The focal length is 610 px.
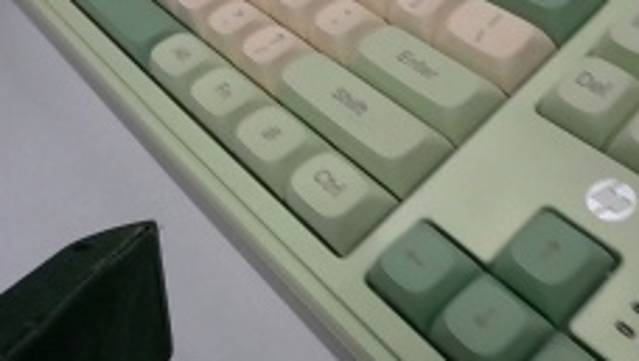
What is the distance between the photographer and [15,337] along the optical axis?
67mm

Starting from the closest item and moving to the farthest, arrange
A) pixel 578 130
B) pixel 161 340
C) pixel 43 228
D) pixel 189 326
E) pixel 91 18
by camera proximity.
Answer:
pixel 161 340, pixel 578 130, pixel 189 326, pixel 43 228, pixel 91 18

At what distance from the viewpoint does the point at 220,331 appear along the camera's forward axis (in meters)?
0.159

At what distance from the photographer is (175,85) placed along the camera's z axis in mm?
179

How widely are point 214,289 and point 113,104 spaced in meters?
0.088

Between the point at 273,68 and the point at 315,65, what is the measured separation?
0.042 ft

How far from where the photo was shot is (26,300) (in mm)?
73

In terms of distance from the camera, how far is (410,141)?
0.457ft

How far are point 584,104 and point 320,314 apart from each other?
7.5 cm

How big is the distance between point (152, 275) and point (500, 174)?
78 millimetres

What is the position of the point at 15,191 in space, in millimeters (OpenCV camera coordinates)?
(-98, 4, 213)

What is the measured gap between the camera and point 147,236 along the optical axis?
89mm

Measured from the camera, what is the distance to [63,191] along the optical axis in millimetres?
207

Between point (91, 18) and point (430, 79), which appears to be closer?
point (430, 79)

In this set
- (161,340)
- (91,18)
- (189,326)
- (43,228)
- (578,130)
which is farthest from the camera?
(91,18)

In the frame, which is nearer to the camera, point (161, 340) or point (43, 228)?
point (161, 340)

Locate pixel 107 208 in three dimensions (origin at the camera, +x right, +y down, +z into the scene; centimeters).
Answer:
(-6.4, 0.9, 19.7)

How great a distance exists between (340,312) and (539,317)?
4.2 cm

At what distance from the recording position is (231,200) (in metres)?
0.157

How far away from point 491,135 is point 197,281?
8.8cm

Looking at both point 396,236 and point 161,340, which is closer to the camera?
point 161,340

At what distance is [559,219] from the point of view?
11.7 cm

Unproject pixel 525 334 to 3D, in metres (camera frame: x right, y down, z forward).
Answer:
(0.038, 0.028, 0.107)
